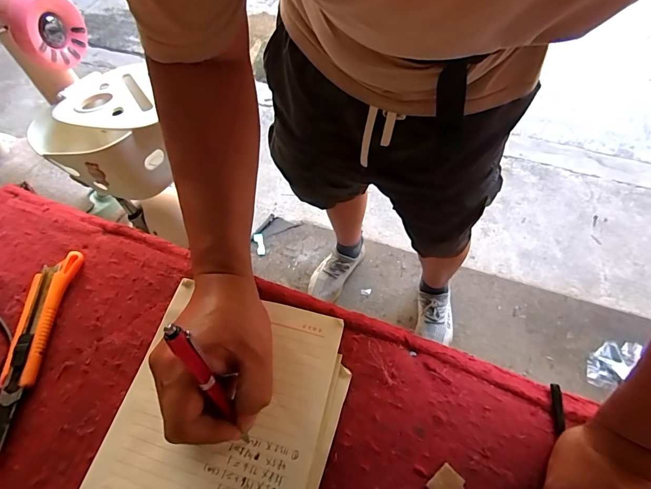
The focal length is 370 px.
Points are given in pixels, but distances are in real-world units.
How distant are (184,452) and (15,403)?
16.3cm

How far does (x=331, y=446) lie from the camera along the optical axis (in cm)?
31.8

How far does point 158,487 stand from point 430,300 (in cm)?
95.7

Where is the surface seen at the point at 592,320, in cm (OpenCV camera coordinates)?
(83.4, 23.7, 123.0)

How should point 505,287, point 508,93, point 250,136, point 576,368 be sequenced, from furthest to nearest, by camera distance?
point 505,287 → point 576,368 → point 508,93 → point 250,136

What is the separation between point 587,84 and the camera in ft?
6.112

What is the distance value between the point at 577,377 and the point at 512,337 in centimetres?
19.1

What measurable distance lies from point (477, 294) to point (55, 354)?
1.204 metres

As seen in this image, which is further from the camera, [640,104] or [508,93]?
[640,104]

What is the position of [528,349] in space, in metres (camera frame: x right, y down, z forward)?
(0.614, 0.320, 1.185)

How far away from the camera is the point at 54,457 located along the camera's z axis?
0.311 meters

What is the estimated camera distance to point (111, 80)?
0.816m

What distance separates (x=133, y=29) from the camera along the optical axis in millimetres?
2229

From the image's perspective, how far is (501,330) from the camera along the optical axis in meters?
1.219

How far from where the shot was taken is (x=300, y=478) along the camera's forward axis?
0.305 metres

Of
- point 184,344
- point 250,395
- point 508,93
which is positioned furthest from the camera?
point 508,93

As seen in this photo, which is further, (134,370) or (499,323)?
(499,323)

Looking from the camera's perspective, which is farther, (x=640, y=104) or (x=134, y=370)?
(x=640, y=104)

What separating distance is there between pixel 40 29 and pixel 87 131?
0.722 ft

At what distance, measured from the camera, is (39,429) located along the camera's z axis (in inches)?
12.52

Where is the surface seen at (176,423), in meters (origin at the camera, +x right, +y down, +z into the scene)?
(-0.105, 0.125, 0.256)

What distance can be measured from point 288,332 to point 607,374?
1.187 m

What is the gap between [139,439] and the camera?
314 millimetres
